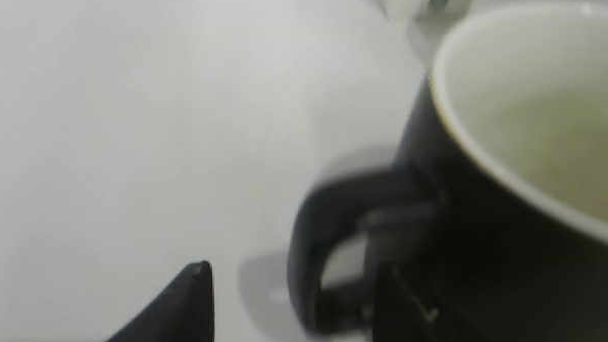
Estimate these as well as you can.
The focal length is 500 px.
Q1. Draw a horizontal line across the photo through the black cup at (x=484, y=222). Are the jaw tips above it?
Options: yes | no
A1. no

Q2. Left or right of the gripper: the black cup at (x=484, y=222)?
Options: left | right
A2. right

